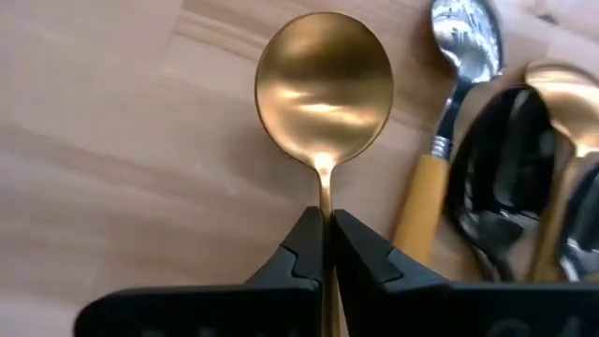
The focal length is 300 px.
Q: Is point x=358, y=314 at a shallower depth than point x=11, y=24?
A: yes
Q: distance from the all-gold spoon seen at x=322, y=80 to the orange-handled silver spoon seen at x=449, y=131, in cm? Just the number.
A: 6
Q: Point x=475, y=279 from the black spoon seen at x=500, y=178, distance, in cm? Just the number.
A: 4
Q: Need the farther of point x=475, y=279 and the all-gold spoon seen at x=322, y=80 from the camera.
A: point x=475, y=279
